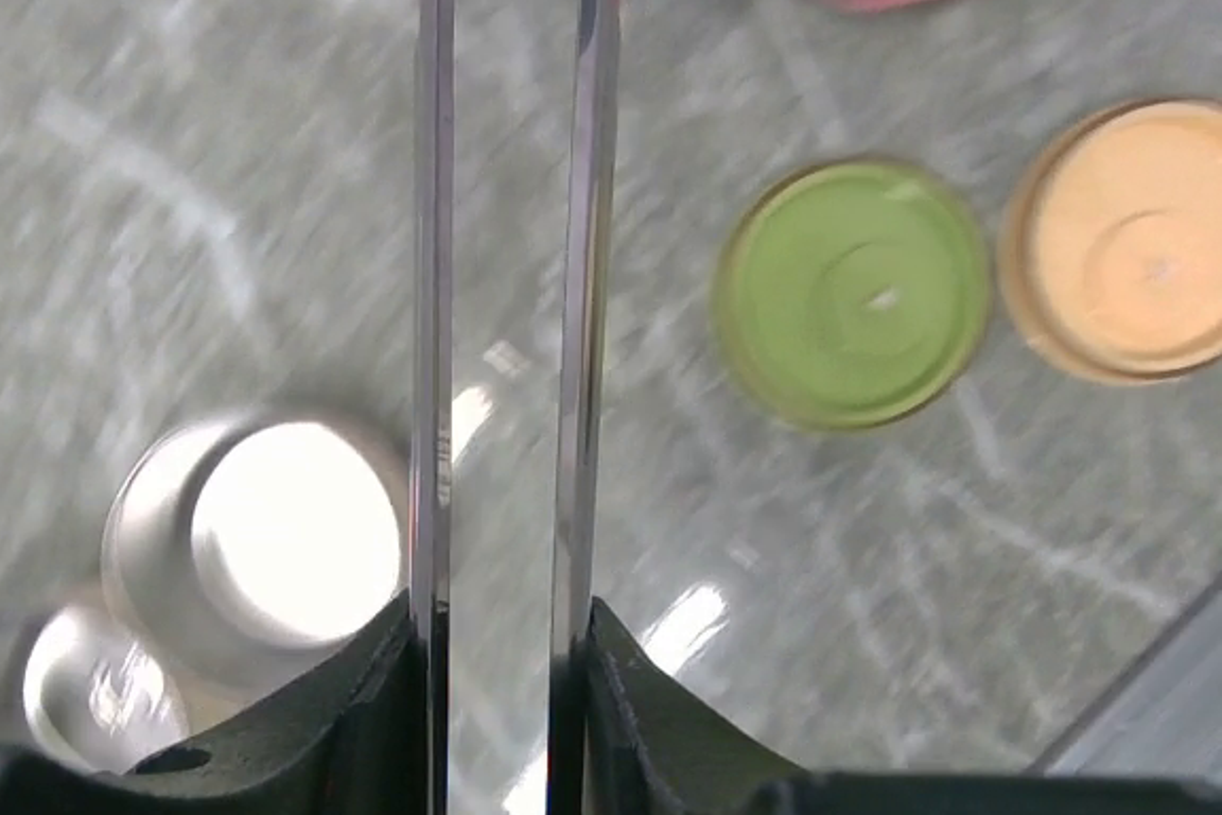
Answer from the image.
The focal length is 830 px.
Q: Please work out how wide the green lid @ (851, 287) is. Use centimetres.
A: Approx. 11.5 centimetres
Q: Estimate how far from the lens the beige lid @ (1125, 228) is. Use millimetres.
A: Approx. 336 millimetres
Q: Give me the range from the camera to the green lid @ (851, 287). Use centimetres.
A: Approx. 34.4 centimetres
